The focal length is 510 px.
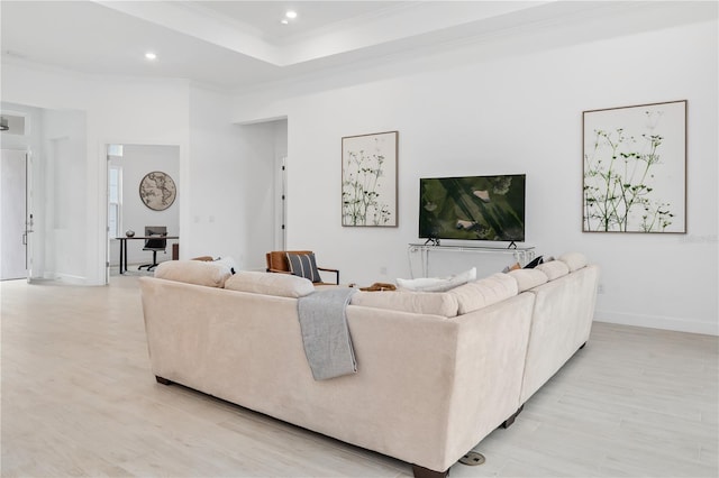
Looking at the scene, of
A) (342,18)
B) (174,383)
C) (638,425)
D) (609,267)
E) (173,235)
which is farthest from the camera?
(173,235)

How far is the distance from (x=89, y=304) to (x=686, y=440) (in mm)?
6329

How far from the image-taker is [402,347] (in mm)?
2123

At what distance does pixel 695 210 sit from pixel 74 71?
8357mm

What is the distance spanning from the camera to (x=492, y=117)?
6.09 meters

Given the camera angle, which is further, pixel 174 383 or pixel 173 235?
pixel 173 235

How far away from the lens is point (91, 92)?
7891 mm

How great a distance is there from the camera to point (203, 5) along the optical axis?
613cm

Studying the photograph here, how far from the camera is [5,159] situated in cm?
853

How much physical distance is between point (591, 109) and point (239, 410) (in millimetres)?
4692

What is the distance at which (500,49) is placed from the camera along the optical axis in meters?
6.02

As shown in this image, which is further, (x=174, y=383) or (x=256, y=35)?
(x=256, y=35)

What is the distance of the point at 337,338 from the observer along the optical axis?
2.28m

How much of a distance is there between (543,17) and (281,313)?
4736mm

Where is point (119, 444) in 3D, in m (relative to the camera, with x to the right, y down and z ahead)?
(-1.16, 1.00, 2.46)

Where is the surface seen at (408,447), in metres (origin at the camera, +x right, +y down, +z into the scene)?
(0.21, 0.89, 2.17)

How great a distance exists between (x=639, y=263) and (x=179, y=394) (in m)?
4.56

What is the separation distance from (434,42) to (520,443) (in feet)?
17.0

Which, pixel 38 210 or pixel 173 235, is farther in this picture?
pixel 173 235

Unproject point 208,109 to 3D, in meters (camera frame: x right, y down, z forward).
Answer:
(-2.52, -2.17, 8.51)

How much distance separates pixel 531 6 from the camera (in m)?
5.26

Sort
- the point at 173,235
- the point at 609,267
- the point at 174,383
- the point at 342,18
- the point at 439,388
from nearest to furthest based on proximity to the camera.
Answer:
the point at 439,388
the point at 174,383
the point at 609,267
the point at 342,18
the point at 173,235

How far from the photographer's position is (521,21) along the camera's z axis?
5.68 metres
